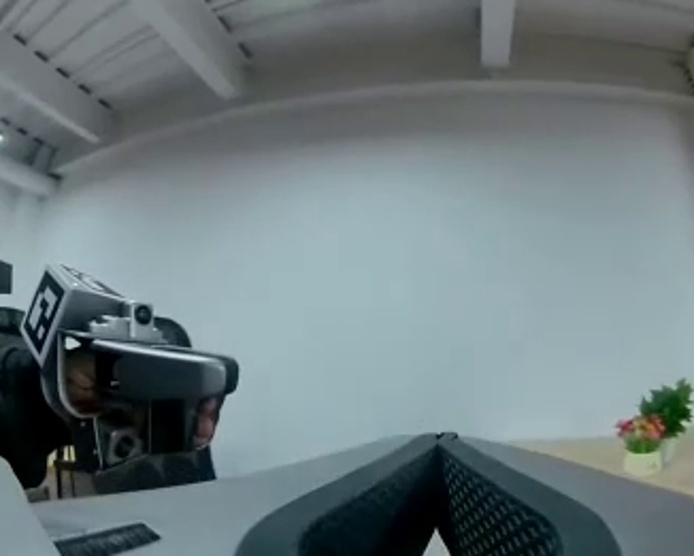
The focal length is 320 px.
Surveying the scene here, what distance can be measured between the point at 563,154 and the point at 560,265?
0.75 meters

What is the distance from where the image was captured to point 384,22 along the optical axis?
200.3 cm

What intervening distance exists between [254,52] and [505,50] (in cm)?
201.9

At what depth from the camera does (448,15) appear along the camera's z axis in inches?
71.84

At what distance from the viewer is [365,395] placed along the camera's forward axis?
1.79 m

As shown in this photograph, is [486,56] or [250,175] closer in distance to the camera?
[486,56]

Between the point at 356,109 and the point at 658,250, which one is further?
the point at 356,109

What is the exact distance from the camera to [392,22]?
198.5cm

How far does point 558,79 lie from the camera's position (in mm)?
1616

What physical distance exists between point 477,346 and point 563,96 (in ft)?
5.96

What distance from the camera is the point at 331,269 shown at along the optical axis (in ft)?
6.67

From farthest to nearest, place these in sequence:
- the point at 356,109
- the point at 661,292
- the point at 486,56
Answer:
the point at 356,109 > the point at 486,56 > the point at 661,292

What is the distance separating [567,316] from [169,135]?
3631mm

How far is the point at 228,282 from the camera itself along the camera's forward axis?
2309 mm

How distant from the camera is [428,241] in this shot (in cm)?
183.4

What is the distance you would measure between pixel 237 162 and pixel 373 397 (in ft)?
6.66

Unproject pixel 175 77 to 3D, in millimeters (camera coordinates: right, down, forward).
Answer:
(-1740, -1869, 2801)

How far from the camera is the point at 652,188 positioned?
4.463 ft

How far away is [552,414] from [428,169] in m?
1.63

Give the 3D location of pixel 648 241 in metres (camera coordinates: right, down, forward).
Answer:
(1.717, -0.219, 1.326)

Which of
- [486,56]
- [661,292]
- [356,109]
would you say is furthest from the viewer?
[356,109]

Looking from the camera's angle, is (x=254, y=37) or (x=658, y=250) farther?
(x=254, y=37)

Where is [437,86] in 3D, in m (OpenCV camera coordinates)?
(0.556, -1.319, 1.937)
